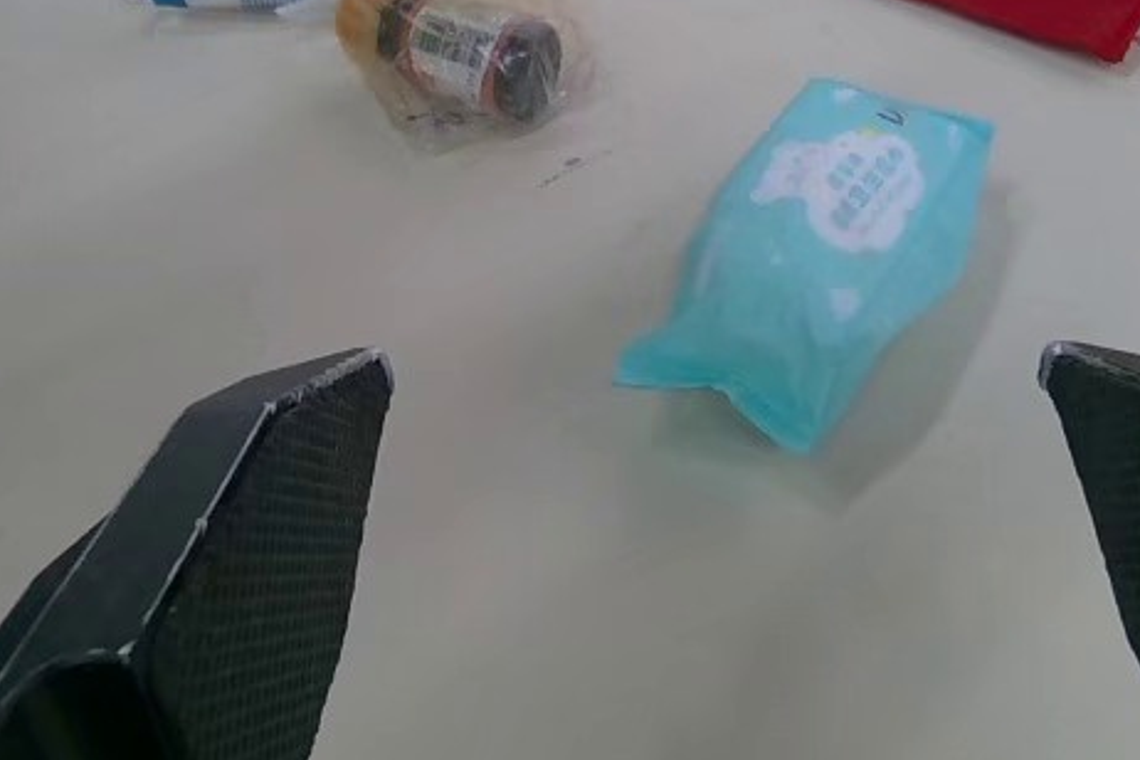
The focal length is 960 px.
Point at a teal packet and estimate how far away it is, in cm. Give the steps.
Position in the image: (835, 235)
Edges: (714, 199), (914, 317)
Apparent size = sqrt((914 - 714)**2 + (317 - 199)**2) = 232 px
Physical size ~ 4.5 cm
Distance from the camera = focal length * physical size / apparent size = 960 * 4.5 / 232 = 18.6 cm
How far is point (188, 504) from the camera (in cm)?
6.5
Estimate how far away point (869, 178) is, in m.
0.19
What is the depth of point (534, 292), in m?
0.21
